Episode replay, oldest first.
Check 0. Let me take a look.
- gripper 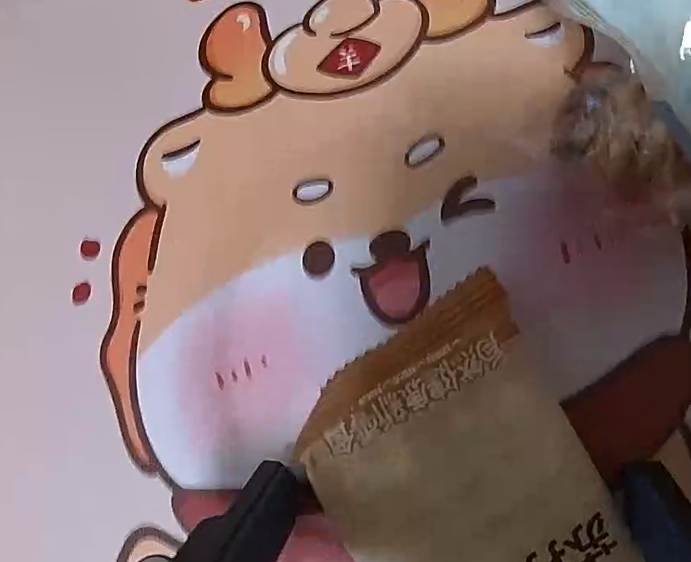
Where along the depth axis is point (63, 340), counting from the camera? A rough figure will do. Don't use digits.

One hundred forty-eight millimetres

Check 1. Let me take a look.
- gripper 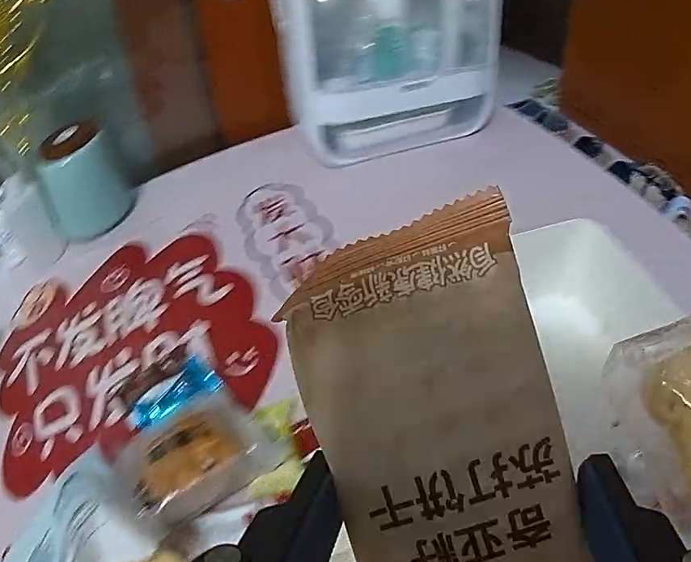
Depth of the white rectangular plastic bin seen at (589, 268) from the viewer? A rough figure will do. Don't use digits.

Four hundred three millimetres

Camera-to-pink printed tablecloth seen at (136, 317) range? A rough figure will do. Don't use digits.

Four hundred ninety-nine millimetres

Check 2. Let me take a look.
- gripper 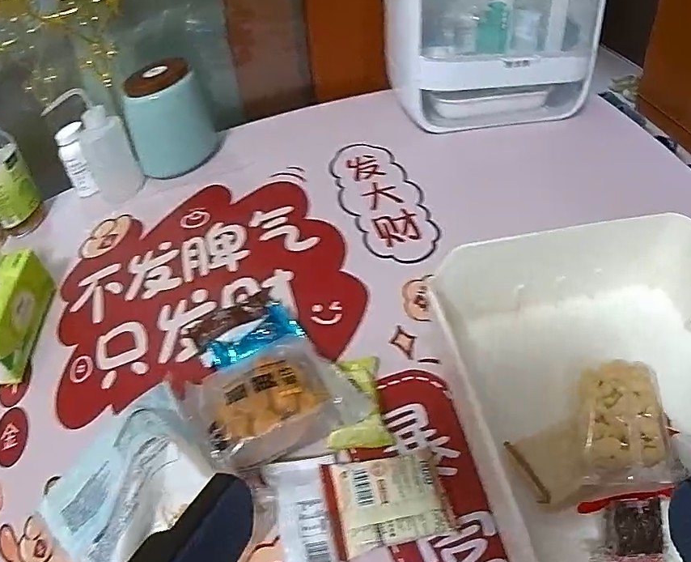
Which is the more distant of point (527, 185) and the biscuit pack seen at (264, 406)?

Point (527, 185)

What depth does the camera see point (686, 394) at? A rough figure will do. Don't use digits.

Three hundred thirty-one millimetres

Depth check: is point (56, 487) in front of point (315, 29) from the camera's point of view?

Yes

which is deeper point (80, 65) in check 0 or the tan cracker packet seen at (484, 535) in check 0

Point (80, 65) in check 0

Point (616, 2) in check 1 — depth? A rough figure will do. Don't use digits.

One thousand six hundred eight millimetres

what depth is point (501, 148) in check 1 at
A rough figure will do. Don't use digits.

Six hundred forty-two millimetres

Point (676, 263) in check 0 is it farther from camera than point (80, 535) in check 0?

No

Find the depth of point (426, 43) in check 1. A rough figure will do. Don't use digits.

Five hundred sixty-four millimetres

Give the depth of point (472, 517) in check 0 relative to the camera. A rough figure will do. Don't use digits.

Ninety-six millimetres

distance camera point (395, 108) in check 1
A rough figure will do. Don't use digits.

Five hundred eighty millimetres

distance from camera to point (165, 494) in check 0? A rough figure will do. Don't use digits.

One hundred twenty-eight millimetres

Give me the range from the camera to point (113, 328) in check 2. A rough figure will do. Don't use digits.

Four hundred sixty-eight millimetres

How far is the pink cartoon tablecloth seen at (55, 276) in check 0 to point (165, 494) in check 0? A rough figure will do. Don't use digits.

Eighty-four millimetres

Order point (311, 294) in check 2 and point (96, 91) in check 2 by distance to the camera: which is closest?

Point (311, 294) in check 2

